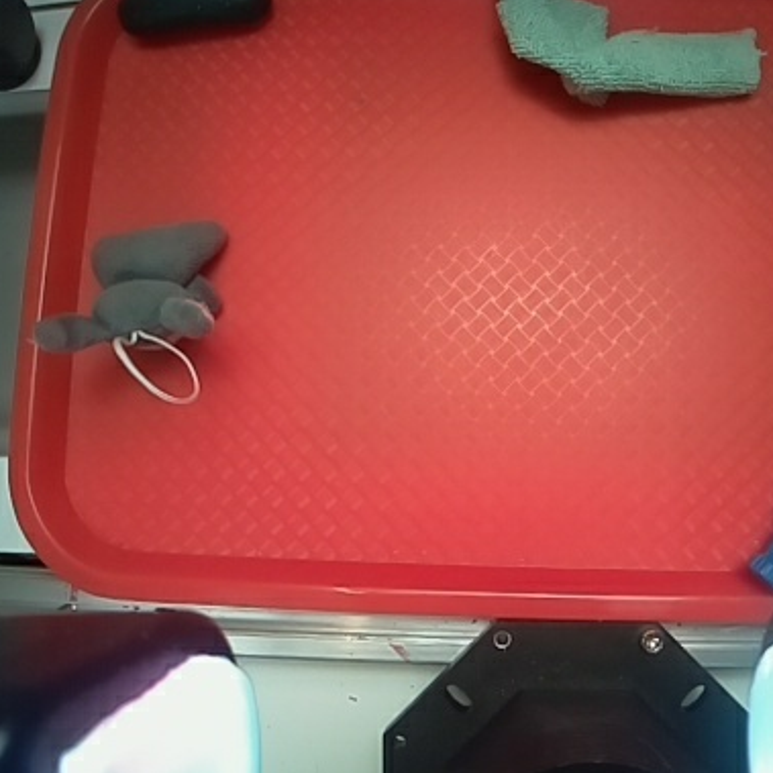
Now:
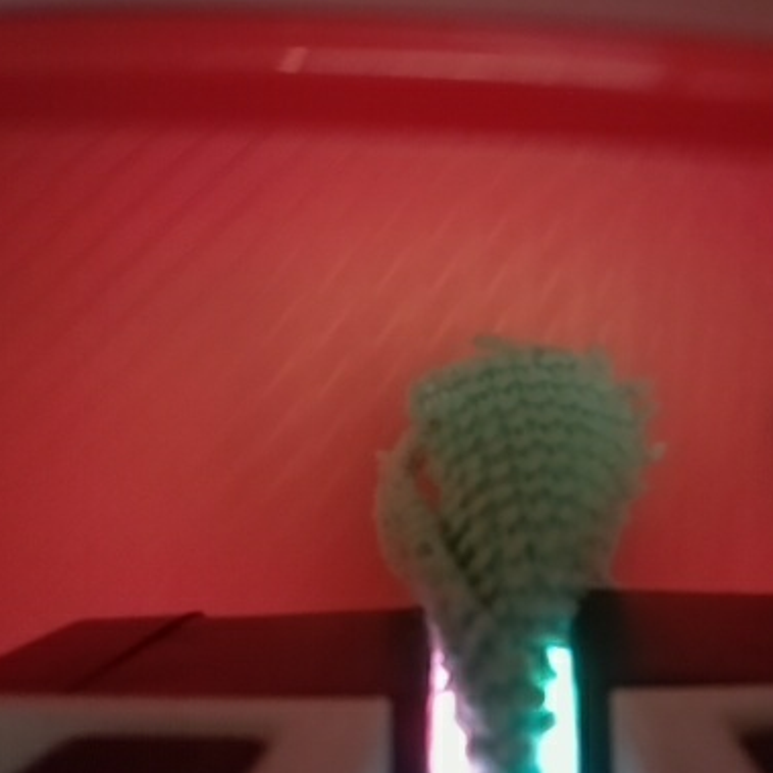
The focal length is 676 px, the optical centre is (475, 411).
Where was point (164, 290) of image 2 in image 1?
[470, 56]
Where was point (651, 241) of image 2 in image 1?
[699, 31]
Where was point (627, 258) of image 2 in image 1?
[688, 38]
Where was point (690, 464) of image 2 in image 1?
[730, 131]
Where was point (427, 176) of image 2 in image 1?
[592, 6]
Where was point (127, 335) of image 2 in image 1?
[452, 76]
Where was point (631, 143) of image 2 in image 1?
out of view
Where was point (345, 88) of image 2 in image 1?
out of view
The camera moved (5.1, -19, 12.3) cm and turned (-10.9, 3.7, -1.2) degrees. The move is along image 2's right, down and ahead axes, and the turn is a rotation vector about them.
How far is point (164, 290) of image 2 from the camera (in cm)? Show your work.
In image 1: (470, 56)
Lens distortion: small
With the camera's turn undone = (470, 56) rotated by (10.9, -3.7, 1.2) degrees = (432, -130)
Parallax in y = -130 - 290 = -420 px
Pixels from centre = -130 - 411 = -541 px
Depth = (focal length · move down - pixels from centre · move ahead) / parallax = (676 · (-19) - (-541) · 12.3) / (-420) = (-12844 - (-6654.3)) / (-420) = -6189.7 / (-420) = 14.7 cm
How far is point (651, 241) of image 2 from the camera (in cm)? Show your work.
In image 1: (699, 31)
Lens distortion: too large to triangulate
Estimated depth ≈ 14.6 cm
